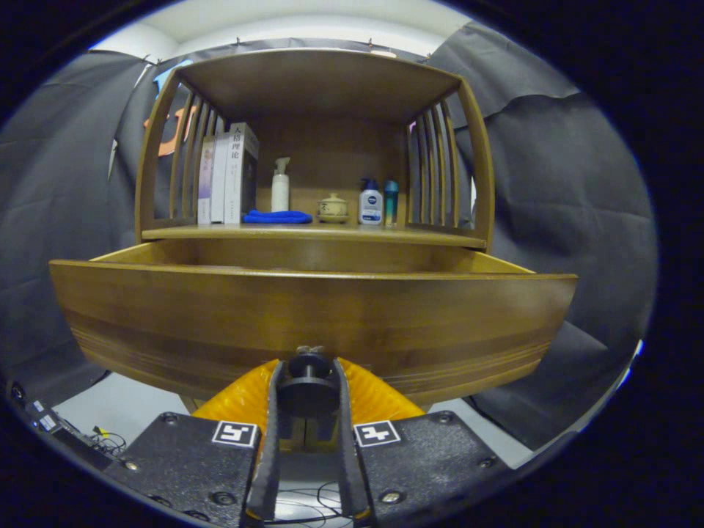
The distance between the lens and the drawer at (312, 323) is 5.6 in.
The range from the camera to the countertop at (312, 235) is 11.2 in.
In this photo, of point (320, 163) and point (152, 356), the one closer to the camera is point (152, 356).
Between point (309, 334) and point (201, 277), the one lying at greater depth is point (309, 334).
The camera sees point (323, 329) at a depth of 5.7 in.
